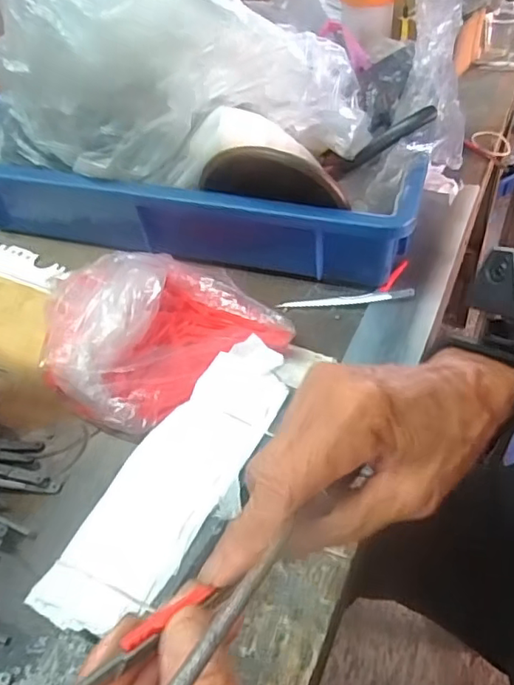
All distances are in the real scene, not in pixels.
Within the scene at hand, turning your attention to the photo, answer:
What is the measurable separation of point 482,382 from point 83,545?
0.666 ft

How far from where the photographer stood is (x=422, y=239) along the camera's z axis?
0.48 metres

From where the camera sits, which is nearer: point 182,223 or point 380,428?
point 380,428

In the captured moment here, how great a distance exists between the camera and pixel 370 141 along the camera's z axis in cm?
47.1

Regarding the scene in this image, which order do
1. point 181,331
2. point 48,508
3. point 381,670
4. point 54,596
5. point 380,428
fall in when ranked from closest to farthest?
point 380,428 < point 54,596 < point 48,508 < point 181,331 < point 381,670

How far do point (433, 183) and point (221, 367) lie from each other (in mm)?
306

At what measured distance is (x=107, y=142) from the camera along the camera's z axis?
1.433ft

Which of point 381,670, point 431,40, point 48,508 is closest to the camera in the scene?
point 48,508

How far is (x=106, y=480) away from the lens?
1.194 ft

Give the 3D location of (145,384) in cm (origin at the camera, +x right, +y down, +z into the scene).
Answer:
(-6.4, 2.3, 36.2)

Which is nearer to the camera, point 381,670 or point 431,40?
point 431,40

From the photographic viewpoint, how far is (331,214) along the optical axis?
1.274 ft

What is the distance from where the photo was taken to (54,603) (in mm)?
274

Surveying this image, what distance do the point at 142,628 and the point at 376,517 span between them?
0.283 feet

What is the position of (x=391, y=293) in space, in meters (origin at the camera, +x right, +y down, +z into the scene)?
(0.108, -0.041, 0.427)

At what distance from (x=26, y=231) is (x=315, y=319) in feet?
0.92

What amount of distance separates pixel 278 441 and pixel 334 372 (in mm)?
34

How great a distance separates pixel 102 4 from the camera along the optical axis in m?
0.35

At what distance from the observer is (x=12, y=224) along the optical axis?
53.7 cm

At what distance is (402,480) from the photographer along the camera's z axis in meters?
0.21

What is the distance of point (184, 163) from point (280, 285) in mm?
123

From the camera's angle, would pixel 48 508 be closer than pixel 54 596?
No

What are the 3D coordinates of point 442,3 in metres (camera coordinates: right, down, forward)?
(0.171, -0.314, 0.470)
